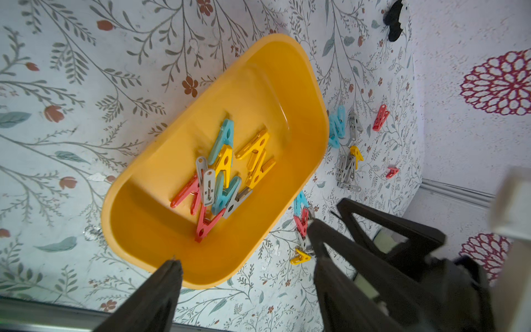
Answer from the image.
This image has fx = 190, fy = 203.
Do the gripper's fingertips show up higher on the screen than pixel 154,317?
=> Yes
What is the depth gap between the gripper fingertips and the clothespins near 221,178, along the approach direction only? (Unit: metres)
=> 0.135 metres
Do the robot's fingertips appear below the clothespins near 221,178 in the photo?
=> Yes
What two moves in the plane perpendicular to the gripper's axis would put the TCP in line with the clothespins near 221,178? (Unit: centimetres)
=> Left: 3.8 centimetres, down: 3.0 centimetres
